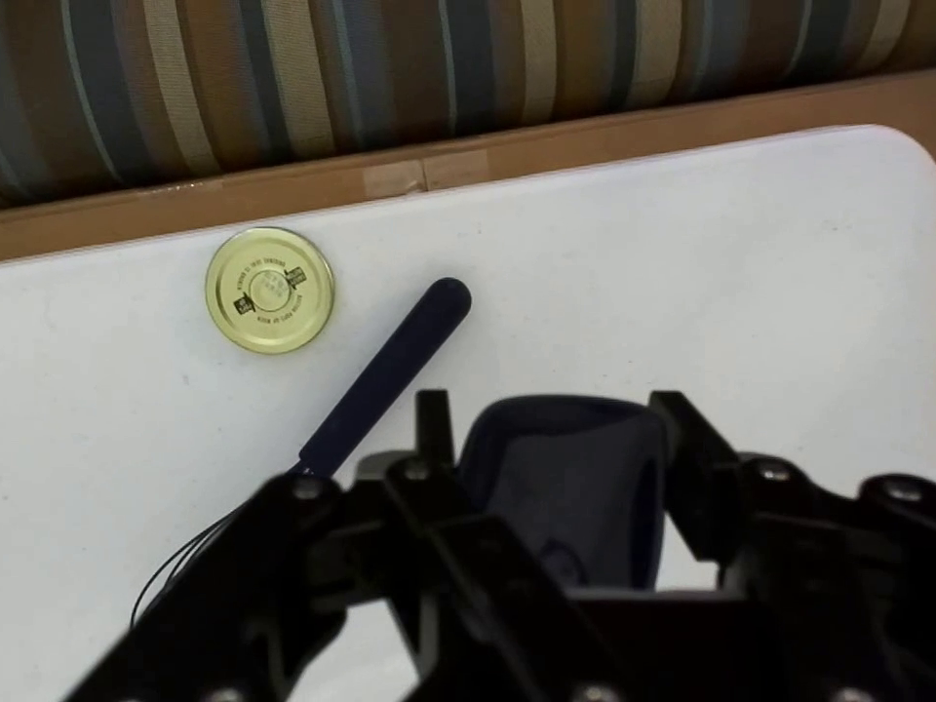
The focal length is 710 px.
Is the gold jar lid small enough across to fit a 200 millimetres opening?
yes
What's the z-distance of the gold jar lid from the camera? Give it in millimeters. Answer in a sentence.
That's 373 millimetres.
